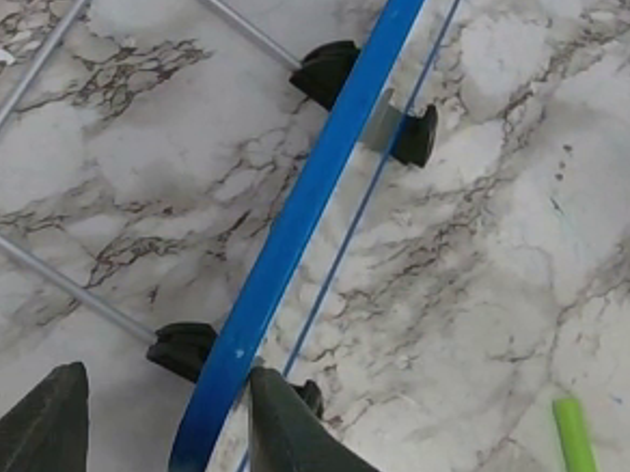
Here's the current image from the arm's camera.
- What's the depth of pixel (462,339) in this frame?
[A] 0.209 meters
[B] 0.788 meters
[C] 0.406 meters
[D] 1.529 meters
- C
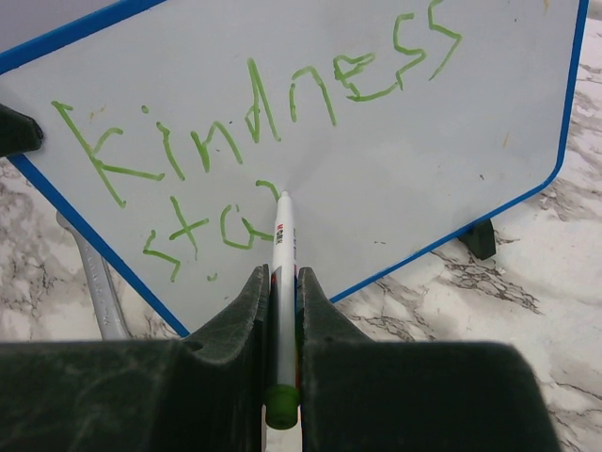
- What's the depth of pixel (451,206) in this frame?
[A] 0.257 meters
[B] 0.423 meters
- A
